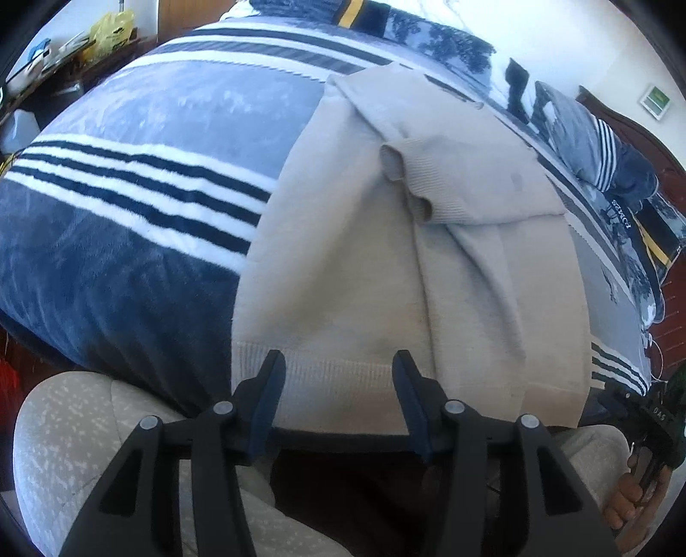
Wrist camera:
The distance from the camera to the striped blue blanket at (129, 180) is 16.2 centimetres.
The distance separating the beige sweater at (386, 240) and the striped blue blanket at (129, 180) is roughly 22.8 centimetres.
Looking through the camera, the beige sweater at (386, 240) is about 18.9 centimetres away.
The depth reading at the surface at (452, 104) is 37.6 centimetres.
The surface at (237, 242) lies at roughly 17.0 centimetres from the camera.
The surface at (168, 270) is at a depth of 14.9 centimetres.
